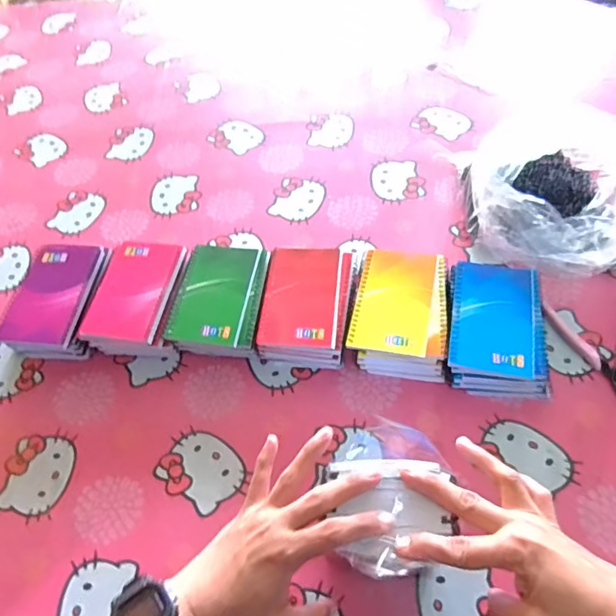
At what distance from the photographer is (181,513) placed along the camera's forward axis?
484 millimetres

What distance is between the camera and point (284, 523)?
0.343 meters

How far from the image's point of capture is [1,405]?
56.3 cm

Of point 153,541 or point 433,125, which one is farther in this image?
point 433,125

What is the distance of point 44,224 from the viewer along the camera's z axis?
70.8 cm

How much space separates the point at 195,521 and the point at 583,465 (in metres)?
0.379

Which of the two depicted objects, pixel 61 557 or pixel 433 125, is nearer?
pixel 61 557

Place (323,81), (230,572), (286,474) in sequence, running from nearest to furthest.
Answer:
(230,572)
(286,474)
(323,81)

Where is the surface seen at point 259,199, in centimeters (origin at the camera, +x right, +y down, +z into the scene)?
(-6.8, -15.3, 70.3)

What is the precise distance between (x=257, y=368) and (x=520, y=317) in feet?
0.947

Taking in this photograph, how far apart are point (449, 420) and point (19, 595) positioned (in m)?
0.443

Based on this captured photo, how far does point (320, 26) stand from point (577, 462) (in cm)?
89.4

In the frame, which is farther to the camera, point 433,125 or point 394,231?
point 433,125

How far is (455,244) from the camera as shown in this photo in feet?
2.081

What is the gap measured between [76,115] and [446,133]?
61.2 cm

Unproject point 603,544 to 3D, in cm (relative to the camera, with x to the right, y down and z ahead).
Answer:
(26.4, 21.2, 44.3)

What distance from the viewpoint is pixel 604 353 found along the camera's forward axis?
0.539m

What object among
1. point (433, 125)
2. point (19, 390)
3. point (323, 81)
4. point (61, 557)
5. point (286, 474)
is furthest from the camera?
point (323, 81)

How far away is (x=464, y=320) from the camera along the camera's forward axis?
52.0cm

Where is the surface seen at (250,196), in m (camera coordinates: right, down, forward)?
(-0.082, -0.159, 0.706)

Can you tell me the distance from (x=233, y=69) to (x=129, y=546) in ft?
2.534

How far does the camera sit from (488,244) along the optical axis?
0.596 meters

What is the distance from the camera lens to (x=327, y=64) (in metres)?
0.871
